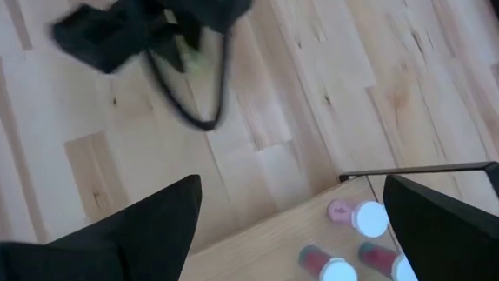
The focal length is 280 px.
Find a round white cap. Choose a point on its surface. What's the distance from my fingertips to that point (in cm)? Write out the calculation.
Where the fingertips would meet: pixel (296, 187), depth ≈ 10.9 cm
Round white cap: pixel (338, 275), depth ≈ 20.1 cm
Ahead = object depth - fingertip depth = 20.1 - 10.9 = 9.2 cm
Right of the fingertips ≈ 3.9 cm
Down from the fingertips ≈ 7.9 cm
Distance = √(ahead² + right² + down²) = √(9.2² + 3.9² + 7.9²) = 12.7 cm
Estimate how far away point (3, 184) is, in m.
0.259
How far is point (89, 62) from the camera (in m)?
0.191
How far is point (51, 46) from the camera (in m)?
0.283
